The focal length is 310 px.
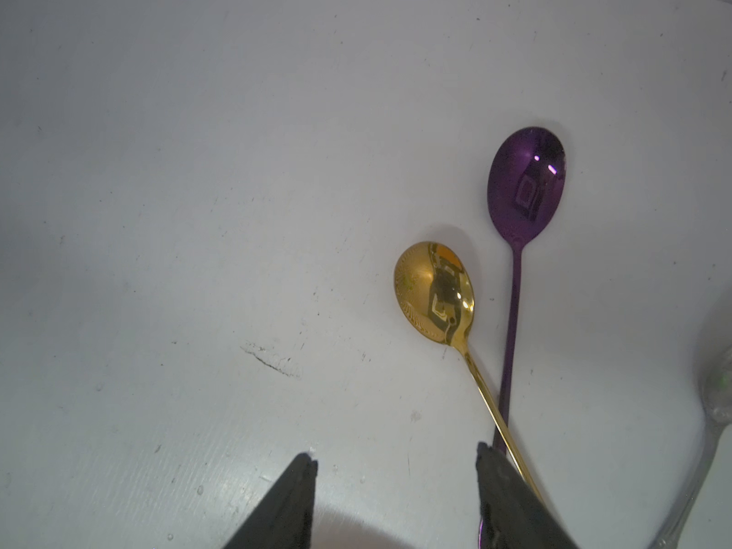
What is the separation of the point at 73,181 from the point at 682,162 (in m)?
0.393

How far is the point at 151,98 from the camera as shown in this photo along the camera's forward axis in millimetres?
222

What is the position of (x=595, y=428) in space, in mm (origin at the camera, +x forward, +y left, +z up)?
(166, -126, -79)

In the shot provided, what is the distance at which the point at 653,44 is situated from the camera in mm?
194

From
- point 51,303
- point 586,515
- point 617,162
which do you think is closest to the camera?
point 586,515

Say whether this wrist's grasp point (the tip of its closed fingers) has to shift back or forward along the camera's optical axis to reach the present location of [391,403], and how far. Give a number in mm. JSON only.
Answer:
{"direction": "forward", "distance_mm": 85}

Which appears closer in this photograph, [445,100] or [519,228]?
[519,228]

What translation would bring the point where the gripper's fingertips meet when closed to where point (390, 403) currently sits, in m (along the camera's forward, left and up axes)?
(0.085, -0.008, -0.016)

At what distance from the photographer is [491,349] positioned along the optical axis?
0.176 metres

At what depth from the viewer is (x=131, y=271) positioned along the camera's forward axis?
0.205 meters

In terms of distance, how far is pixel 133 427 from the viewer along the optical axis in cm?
19.1

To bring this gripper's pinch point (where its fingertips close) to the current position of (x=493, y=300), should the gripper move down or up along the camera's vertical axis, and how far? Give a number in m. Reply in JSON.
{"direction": "up", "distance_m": 0.040}

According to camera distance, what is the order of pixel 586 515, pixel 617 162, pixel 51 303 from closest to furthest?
1. pixel 586 515
2. pixel 617 162
3. pixel 51 303

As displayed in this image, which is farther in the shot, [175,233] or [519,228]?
[175,233]

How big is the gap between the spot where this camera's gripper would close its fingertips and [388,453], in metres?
0.092

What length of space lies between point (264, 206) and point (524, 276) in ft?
0.545

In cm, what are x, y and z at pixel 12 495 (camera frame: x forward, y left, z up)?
(19.3, 22.4, -13.0)

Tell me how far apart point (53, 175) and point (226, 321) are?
6.44 inches

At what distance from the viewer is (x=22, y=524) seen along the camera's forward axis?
0.623ft

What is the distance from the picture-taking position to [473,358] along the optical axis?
17.6 cm

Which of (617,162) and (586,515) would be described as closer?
(586,515)

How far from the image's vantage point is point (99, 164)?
0.718ft

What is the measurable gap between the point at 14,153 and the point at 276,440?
10.51 inches

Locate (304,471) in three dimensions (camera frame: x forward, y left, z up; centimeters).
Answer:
(8.1, 1.6, -4.9)

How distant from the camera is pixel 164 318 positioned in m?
0.199

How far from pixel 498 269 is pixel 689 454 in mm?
134

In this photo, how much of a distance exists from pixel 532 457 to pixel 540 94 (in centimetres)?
20.3
